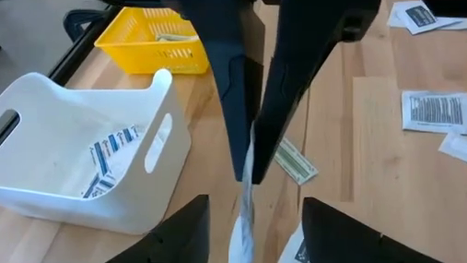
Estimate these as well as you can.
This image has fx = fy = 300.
Query: distance gripper fingertips→the small white packet near [436, 111] (inches)? No need to be exact. Leave out the unit.
Result: 10
